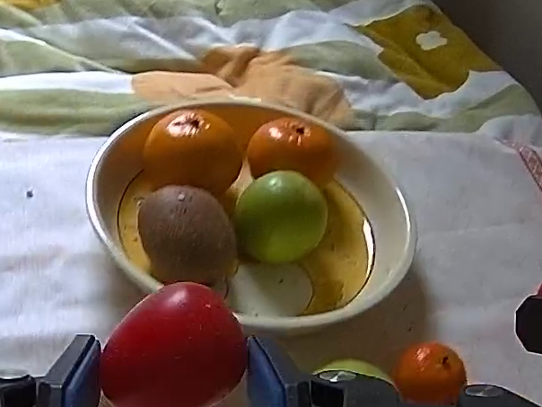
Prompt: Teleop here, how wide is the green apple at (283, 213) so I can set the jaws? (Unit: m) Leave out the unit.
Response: 0.054

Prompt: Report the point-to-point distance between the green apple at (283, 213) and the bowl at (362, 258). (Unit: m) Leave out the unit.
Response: 0.070

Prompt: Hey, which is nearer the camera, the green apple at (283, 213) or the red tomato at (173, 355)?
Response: red tomato

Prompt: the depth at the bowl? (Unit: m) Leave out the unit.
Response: 0.404

